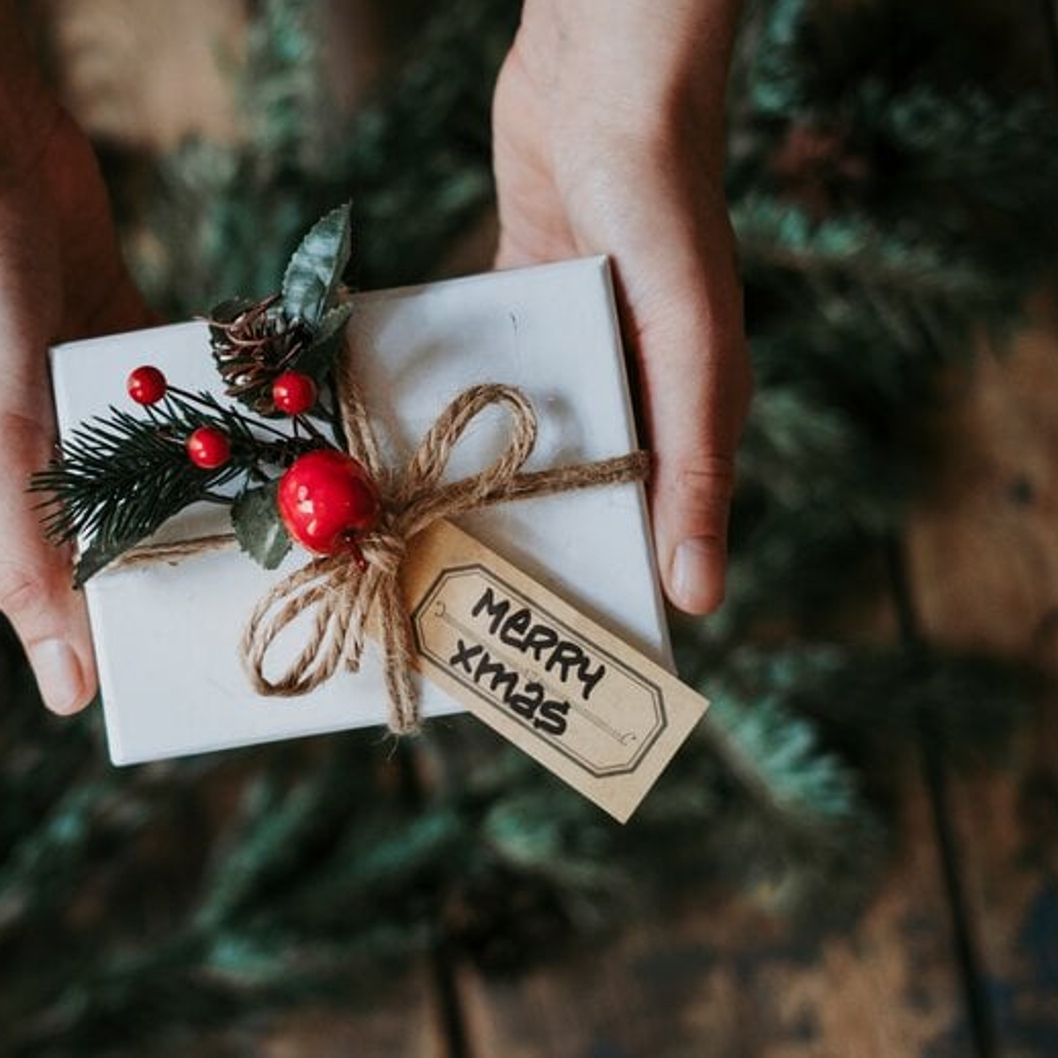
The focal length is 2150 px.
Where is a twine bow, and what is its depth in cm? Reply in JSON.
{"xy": [385, 548], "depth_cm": 58.2}
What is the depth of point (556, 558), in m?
0.600
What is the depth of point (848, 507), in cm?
84.7
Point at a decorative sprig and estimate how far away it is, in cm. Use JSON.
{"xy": [207, 429], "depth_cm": 57.1}
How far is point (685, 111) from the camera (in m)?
0.658
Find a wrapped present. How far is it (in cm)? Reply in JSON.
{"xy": [401, 399], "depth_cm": 59.8}
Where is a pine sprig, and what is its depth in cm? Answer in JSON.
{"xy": [154, 472], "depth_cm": 57.6}
